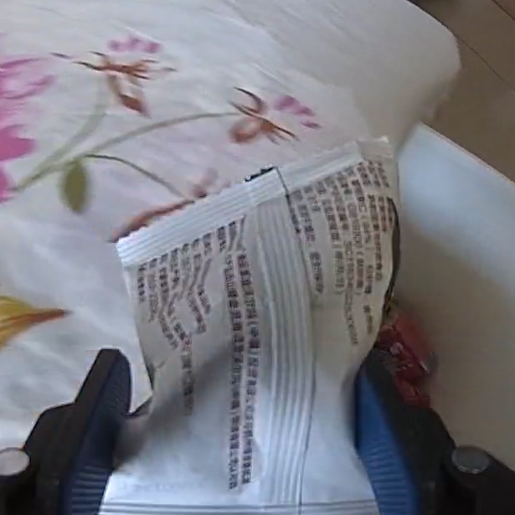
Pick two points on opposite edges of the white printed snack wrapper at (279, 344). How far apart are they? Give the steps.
Actual span ≈ 5.2 cm
Endpoints: (139, 337), (370, 349)
Span in pixels = sqrt((370 - 139)^2 + (349 - 337)^2) = 231 px
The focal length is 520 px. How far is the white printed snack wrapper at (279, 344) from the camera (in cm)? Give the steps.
Depth = focal length * actual span / span in pixels = 520 * 5.2 / 231 = 11.7 cm
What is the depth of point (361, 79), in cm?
28.1
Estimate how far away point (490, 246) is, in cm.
39.5
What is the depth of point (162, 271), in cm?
11.4
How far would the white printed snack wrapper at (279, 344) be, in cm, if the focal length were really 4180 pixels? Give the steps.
Depth = focal length * actual span / span in pixels = 4180 * 5.2 / 231 = 94.1 cm
